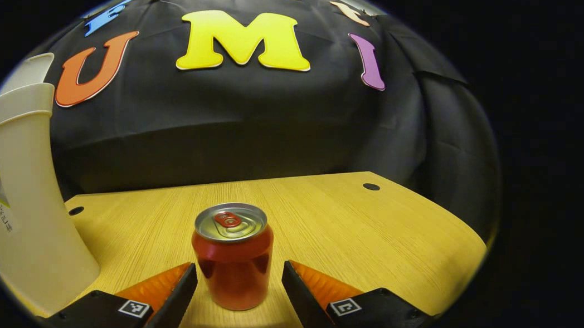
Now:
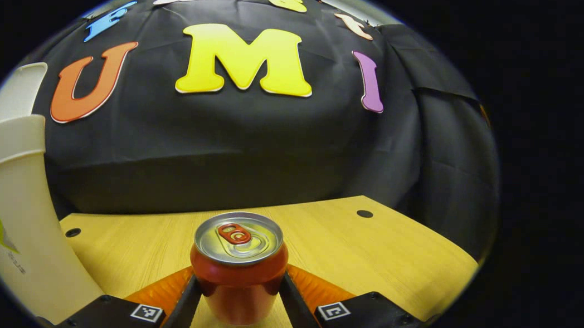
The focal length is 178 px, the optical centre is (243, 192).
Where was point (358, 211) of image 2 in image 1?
[365, 184]
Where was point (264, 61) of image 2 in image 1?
[262, 40]
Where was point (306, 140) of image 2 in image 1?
[308, 112]
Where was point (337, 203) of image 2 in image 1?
[343, 176]
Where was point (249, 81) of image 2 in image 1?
[247, 57]
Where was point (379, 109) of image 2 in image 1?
[381, 87]
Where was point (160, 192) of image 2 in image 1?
[163, 166]
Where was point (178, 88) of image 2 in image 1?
[178, 65]
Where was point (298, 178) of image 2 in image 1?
[302, 150]
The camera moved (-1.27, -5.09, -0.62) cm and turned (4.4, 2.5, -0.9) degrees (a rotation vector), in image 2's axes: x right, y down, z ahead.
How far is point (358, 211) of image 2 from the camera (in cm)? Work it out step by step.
Same point in image 1: (365, 184)
Lens distortion: too large to triangulate
Depth by eye ≈ 46.7 cm
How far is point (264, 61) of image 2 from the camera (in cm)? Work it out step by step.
Same point in image 1: (262, 40)
Lens distortion: too large to triangulate
Depth by eye ≈ 33.9 cm
